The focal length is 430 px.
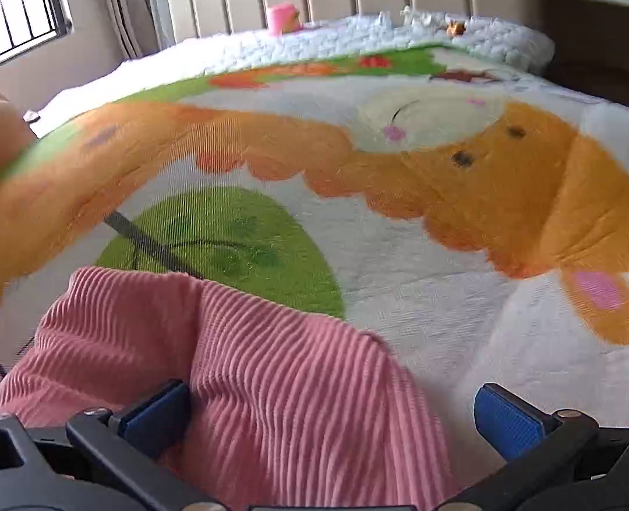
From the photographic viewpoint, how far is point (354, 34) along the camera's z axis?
0.97 metres

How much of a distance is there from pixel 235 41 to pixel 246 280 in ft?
4.05

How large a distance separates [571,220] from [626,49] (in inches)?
59.92

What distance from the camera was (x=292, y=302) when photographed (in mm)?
211

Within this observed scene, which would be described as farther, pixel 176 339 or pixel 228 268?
pixel 228 268

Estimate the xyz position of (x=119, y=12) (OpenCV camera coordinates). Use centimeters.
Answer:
(-108.9, -137.1, 198.3)

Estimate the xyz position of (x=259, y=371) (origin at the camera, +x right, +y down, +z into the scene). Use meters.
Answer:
(-0.017, 0.034, 0.126)

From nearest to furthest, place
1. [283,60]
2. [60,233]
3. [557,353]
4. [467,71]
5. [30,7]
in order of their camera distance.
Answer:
[557,353] < [60,233] < [467,71] < [283,60] < [30,7]

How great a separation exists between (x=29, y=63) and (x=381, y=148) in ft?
7.76

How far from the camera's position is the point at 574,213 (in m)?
0.23

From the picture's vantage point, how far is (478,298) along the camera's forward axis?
19.7 cm

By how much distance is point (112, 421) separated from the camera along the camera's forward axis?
0.289ft

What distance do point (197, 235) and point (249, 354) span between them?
0.13m

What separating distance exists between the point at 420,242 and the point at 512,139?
0.13 m

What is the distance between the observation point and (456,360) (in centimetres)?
17.2

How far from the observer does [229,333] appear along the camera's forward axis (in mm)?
139

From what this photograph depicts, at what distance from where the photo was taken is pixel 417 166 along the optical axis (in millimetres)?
272

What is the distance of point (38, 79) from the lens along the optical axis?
1.85 m

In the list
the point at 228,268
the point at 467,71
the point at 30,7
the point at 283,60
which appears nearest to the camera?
the point at 228,268

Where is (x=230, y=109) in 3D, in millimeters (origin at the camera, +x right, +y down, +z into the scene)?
(-69, -121, 342)

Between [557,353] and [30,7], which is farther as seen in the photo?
[30,7]

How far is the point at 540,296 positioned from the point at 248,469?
0.512 feet

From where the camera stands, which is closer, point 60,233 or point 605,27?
point 60,233
